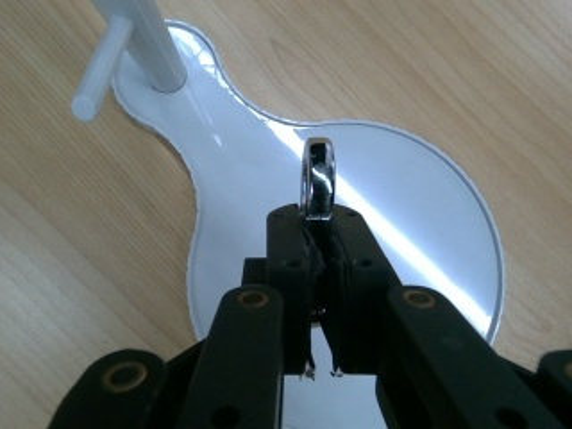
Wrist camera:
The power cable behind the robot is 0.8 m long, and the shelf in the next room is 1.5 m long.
Looking at this photo, what's the depth of the spot at (13, 47) (cm)? No need to be exact. Write numbers in words.
Twenty-one centimetres

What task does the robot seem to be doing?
It seems to be moving a shiny ring it is holding, perhaps to hang it on the peg of the stand.

How far does the post at (142, 42) lie from the point of view of this shot (cm)? No need to be exact. Write numbers in words.
Fifteen centimetres

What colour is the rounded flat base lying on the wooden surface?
The base is white.

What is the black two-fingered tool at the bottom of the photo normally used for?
It is used for gripping and holding objects.

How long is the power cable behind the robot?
0.8 m

